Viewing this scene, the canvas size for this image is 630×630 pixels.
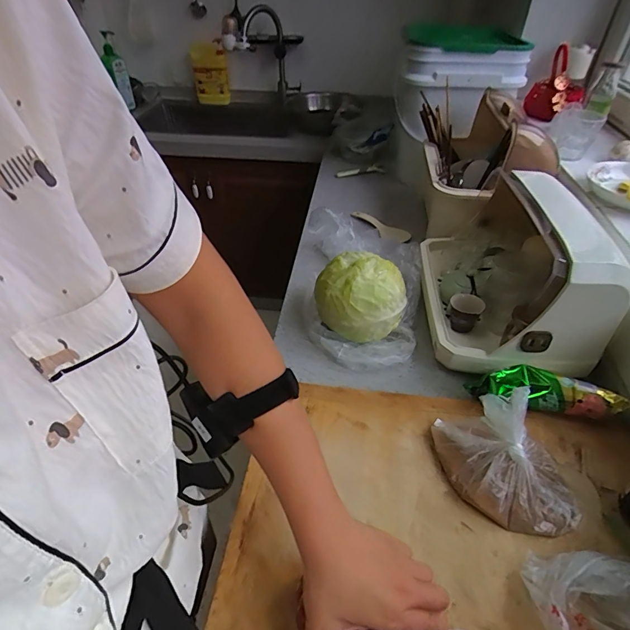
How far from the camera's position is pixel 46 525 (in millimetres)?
193

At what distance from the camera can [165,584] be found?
0.32 m

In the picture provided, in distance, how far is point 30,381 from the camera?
0.21m

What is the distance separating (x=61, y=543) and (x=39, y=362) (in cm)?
9.0

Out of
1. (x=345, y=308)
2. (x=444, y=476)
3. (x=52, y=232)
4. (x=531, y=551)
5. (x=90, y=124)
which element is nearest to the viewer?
(x=52, y=232)

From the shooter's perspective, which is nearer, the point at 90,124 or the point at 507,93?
the point at 90,124

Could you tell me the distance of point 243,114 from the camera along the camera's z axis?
1.69 m

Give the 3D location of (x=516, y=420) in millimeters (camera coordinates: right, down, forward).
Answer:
(257, 135, 524)

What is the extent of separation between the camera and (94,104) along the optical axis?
222mm

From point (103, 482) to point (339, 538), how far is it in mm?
199

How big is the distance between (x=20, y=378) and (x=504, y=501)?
1.632ft

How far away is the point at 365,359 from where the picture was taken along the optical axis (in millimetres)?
682

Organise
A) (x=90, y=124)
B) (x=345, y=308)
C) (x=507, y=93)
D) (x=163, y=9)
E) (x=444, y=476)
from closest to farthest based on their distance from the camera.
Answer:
1. (x=90, y=124)
2. (x=444, y=476)
3. (x=345, y=308)
4. (x=507, y=93)
5. (x=163, y=9)

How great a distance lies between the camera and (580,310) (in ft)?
1.82

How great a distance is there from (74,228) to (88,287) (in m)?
0.03

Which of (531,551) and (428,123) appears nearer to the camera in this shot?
(531,551)

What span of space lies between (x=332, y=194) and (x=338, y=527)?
1.05 meters

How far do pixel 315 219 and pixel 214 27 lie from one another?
1169 mm

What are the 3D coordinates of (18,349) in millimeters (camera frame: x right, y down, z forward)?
(-147, 17, 204)

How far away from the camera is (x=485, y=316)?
71.4cm

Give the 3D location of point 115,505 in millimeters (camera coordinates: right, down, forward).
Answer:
(-127, 121, 261)

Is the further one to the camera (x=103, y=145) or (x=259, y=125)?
(x=259, y=125)

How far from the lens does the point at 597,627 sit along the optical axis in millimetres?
393
